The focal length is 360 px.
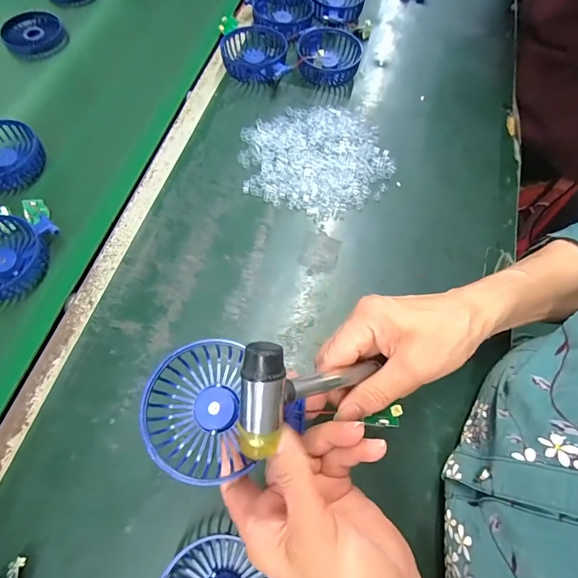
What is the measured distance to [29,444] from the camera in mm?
315

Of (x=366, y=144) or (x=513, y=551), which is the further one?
(x=366, y=144)

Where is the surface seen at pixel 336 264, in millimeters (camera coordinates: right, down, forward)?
(52, -27, 397)

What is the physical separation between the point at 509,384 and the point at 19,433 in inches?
16.03

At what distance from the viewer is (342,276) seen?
39.1 cm

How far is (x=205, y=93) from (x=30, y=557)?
52.7cm

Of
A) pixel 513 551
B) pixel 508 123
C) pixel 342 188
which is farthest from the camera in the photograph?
pixel 508 123

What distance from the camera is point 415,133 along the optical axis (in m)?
0.475

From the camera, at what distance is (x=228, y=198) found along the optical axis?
0.425 m

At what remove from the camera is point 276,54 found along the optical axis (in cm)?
52.8

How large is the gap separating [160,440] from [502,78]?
2.031 feet

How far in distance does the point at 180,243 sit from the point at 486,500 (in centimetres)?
35.4

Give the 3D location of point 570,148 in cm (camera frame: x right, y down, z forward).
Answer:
(46.7, -23.4, 60.1)

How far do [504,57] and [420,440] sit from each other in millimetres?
552

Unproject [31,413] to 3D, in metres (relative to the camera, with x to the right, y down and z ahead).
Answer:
(-0.232, 0.112, 0.326)

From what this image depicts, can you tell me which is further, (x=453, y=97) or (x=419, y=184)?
(x=453, y=97)

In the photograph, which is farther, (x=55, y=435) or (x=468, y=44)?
(x=468, y=44)

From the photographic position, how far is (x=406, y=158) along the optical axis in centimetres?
45.6

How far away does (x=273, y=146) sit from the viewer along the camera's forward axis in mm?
446

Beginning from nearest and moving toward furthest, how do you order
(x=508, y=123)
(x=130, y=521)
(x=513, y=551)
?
(x=513, y=551) → (x=130, y=521) → (x=508, y=123)

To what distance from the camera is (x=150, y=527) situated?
294mm

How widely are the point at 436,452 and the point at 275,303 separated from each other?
0.669ft

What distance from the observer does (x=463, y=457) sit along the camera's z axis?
287 millimetres
